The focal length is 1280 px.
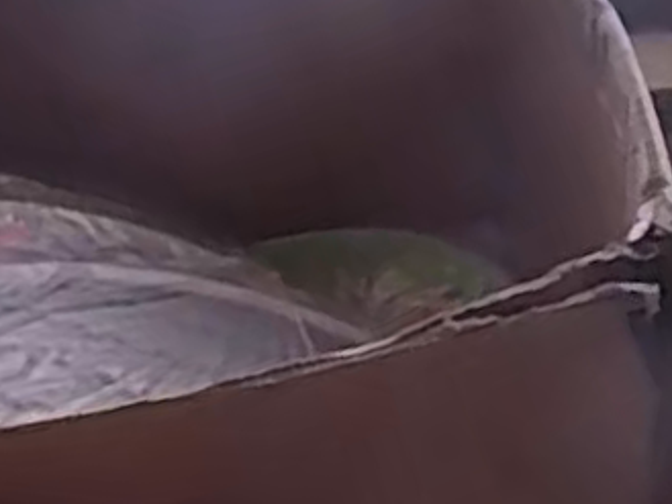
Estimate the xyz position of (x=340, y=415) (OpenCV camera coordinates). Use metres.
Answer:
(0.002, 0.052, 0.412)

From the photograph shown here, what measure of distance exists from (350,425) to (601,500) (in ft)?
0.35

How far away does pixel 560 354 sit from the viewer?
1.346 feet

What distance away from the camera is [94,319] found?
0.62 metres

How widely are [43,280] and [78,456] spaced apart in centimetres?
23.2

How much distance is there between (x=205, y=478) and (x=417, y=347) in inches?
3.21

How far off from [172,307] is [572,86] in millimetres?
312

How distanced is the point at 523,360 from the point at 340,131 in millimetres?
441

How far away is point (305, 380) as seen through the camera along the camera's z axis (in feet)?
1.31

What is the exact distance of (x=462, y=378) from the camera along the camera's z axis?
1.344 feet

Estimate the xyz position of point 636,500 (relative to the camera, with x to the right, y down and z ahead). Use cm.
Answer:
(11.1, 9.3, 46.7)

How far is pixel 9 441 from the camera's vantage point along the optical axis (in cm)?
39.9

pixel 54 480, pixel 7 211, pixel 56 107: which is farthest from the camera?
pixel 56 107

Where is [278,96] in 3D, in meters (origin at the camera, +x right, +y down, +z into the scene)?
(-0.035, -0.098, 0.816)

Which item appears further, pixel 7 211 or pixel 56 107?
pixel 56 107

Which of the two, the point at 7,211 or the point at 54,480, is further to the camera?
the point at 7,211

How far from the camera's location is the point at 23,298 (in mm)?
606

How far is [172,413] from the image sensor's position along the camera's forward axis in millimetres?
402

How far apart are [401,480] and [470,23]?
0.42 metres

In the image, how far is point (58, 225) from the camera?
27.07 inches

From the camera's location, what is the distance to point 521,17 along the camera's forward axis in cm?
78.0

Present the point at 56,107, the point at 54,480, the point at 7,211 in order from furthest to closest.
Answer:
the point at 56,107, the point at 7,211, the point at 54,480
